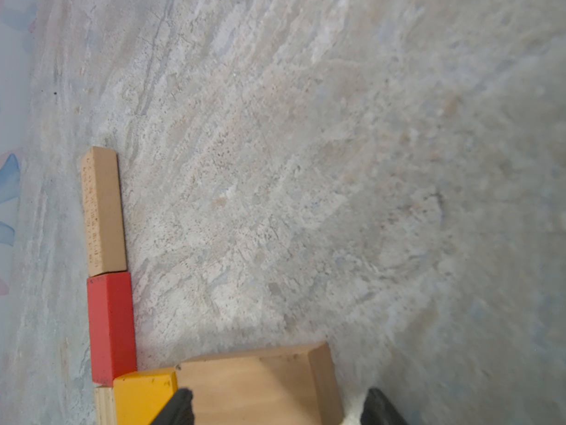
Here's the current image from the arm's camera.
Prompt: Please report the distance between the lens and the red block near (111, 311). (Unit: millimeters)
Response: I'd say 180 millimeters.

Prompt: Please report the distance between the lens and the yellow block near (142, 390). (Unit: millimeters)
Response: I'd say 154 millimeters.

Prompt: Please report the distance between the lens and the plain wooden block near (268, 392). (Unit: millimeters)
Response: I'd say 106 millimeters.

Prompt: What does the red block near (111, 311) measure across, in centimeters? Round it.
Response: That'd be about 3 centimeters.

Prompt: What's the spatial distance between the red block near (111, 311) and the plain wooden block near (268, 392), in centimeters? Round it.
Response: Roughly 12 centimeters in a straight line.

